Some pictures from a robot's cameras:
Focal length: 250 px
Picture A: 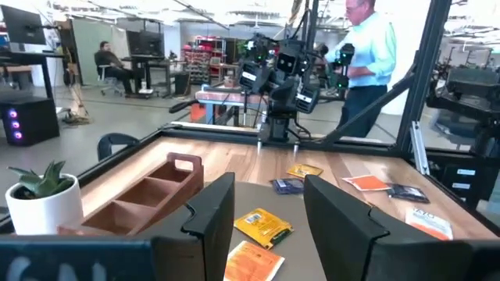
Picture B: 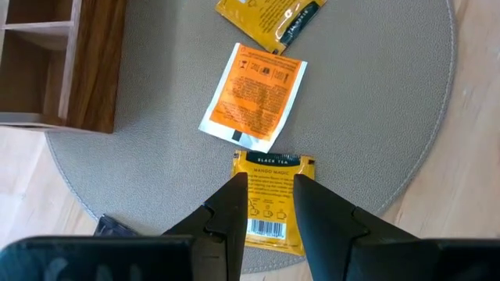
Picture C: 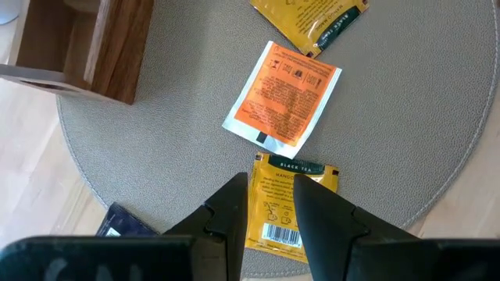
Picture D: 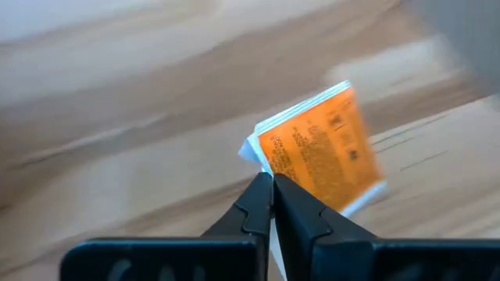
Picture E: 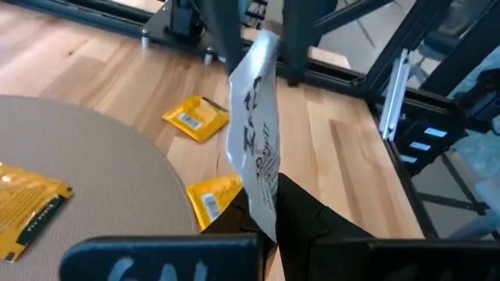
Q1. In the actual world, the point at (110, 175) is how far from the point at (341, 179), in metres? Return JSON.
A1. {"answer_m": 0.28}

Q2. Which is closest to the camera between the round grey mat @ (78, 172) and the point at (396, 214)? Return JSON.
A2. {"answer": "round grey mat @ (78, 172)"}

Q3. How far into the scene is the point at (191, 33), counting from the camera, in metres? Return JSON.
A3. {"answer_m": 0.44}

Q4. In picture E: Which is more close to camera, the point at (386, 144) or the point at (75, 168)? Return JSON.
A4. {"answer": "point at (75, 168)"}

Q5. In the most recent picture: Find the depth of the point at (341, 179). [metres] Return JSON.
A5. {"answer_m": 0.34}

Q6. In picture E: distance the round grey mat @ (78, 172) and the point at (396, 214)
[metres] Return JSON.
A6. {"answer_m": 0.37}

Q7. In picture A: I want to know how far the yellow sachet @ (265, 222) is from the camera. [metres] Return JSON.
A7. {"answer_m": 0.41}

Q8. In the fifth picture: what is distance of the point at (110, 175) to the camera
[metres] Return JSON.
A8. {"answer_m": 0.25}

